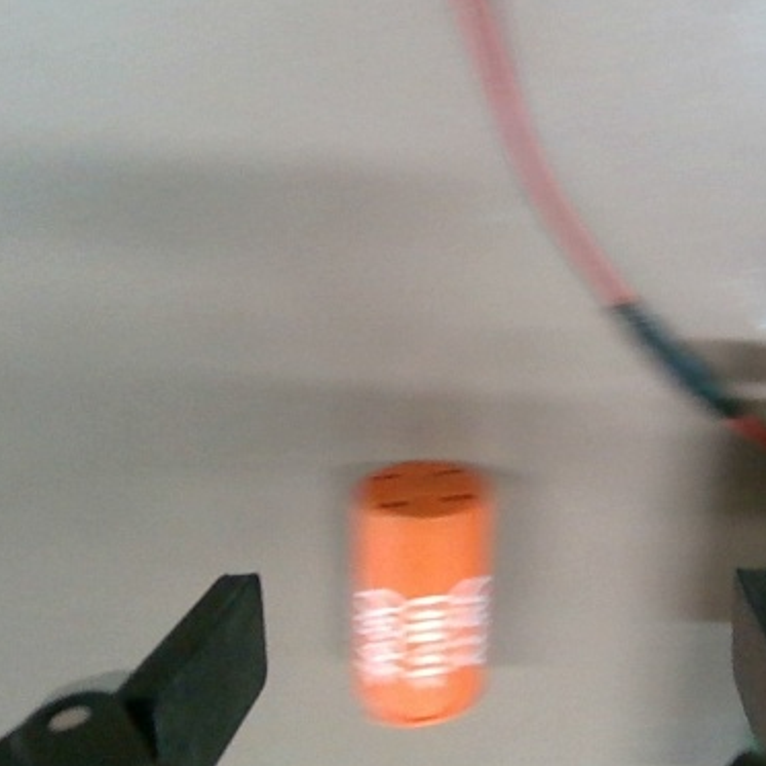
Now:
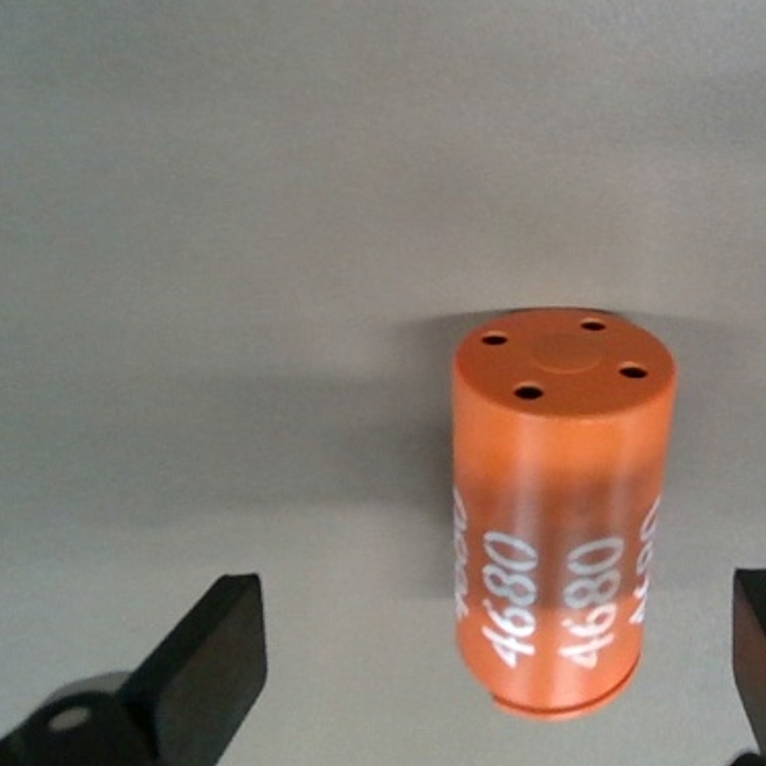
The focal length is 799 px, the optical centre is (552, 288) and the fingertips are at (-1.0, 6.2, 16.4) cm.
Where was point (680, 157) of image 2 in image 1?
[502, 373]
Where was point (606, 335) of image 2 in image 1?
[457, 476]
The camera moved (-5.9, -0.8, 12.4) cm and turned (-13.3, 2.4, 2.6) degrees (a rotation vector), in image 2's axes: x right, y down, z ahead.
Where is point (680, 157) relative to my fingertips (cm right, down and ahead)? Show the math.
Same point in image 1: (502, 373)
Lens distortion: small
With the camera's turn undone = (502, 373) rotated by (13.3, -2.4, -2.6) degrees = (468, 190)
Disparity in x = 468 - 680 = -212 px
Pixels from centre = 468 - 552 = -84 px
Depth = (focal length * move right - pixels from centre * move ahead) / disparity = (799 * (-5.9) - (-84) * 12.4) / (-212) = (-4714.1 - (-1041.6)) / (-212) = -3672.5 / (-212) = 17.3 cm
Right of the camera = (x - centre x) * depth / focal length = (680 - 552) * 17.3 / 799 = 2.8 cm
Down from the camera = (y - centre y) * depth / focal length = (157 - 288) * 17.3 / 799 = -2.8 cm
Offset = (right, down, depth) - fingertips = (2.8, -2.8, 17.3) - (-1.0, 6.2, 16.4) = (3.8, -9.0, 0.9) cm
Would closing now pinch that exact spot? no
